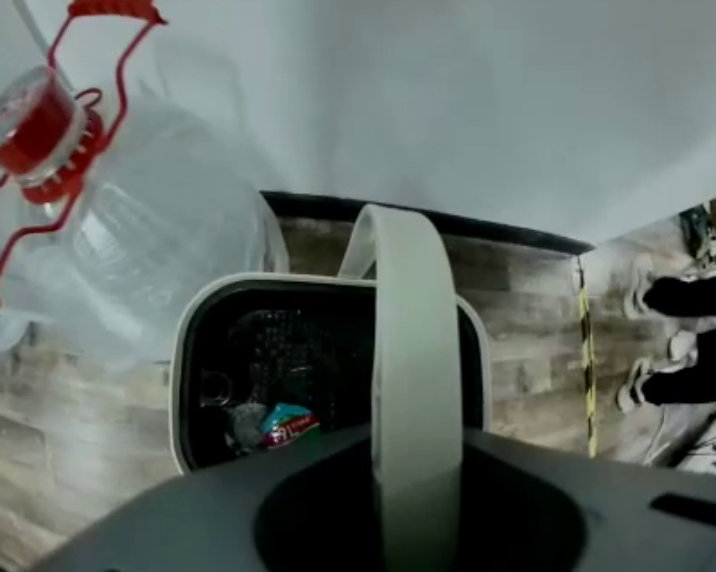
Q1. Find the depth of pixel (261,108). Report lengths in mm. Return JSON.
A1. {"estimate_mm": 320}

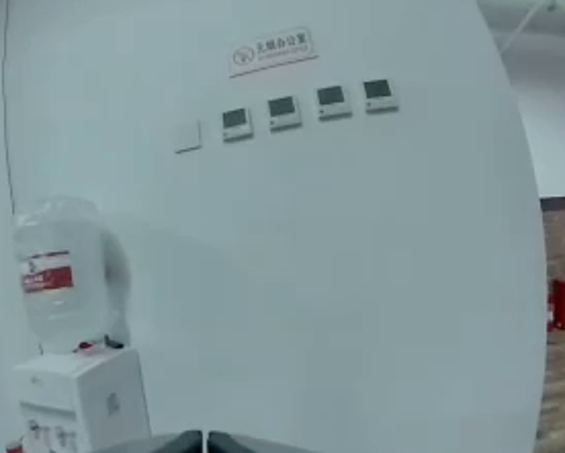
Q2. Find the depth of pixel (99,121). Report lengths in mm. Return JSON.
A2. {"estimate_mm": 985}

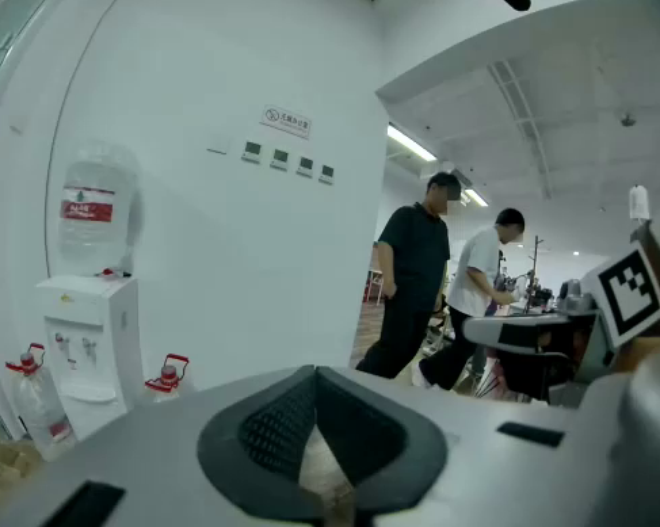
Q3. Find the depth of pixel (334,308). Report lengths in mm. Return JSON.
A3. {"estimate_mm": 1244}

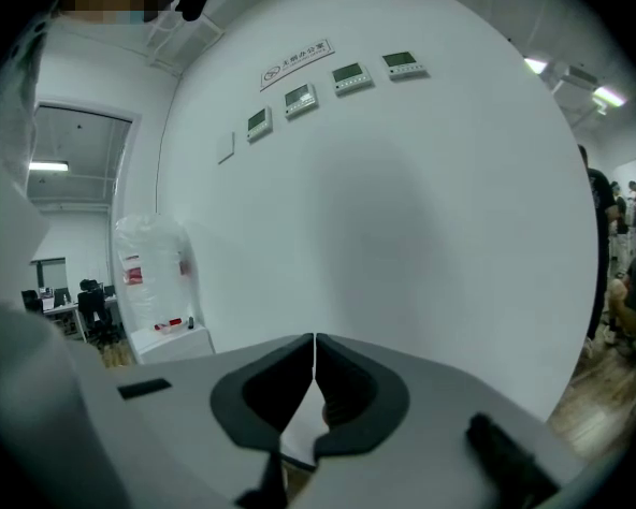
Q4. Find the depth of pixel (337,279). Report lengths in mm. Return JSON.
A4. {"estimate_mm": 330}

